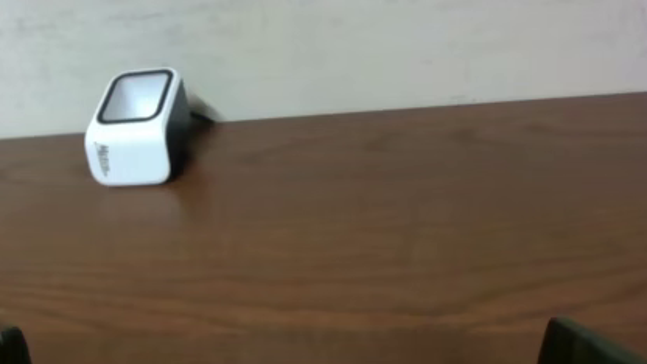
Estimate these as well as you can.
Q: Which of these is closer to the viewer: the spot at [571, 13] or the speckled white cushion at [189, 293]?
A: Not in frame.
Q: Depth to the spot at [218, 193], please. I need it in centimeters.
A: 48.5
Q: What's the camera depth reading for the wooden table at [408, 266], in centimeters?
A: 37.1
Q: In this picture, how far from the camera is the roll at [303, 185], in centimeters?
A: Can't see any roll.
